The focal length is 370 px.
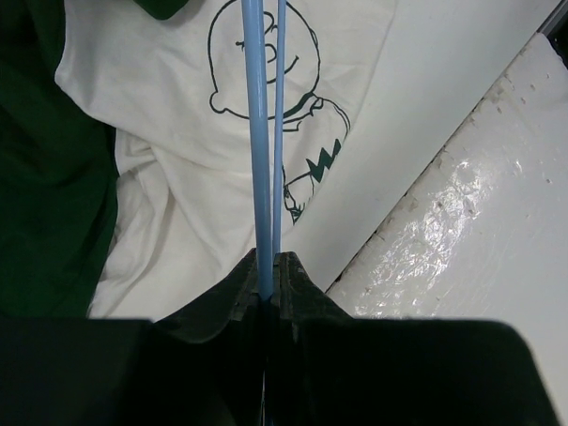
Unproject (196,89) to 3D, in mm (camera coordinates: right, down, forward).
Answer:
(-60, -85, 254)

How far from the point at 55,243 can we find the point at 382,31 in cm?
29.3

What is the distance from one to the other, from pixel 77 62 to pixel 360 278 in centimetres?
26.4

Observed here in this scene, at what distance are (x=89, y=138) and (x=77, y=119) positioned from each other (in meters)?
0.012

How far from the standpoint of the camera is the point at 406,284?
342 mm

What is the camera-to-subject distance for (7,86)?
199 millimetres

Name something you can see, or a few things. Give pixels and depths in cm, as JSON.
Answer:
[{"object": "t-shirt", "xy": [168, 182], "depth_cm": 25.2}]

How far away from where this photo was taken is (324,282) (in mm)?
320

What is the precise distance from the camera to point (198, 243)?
0.944 ft

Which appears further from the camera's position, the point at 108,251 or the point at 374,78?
the point at 374,78

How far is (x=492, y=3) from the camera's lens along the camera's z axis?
13.34 inches

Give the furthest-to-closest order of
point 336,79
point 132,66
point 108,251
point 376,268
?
point 376,268 > point 336,79 > point 108,251 > point 132,66

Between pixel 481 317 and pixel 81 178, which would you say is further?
pixel 481 317

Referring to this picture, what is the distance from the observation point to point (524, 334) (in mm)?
387

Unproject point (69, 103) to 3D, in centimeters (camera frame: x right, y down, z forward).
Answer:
(-12.5, -6.4, 21.4)

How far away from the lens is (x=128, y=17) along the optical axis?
228mm

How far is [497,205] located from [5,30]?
40.5cm

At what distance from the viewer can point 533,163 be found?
0.368 m
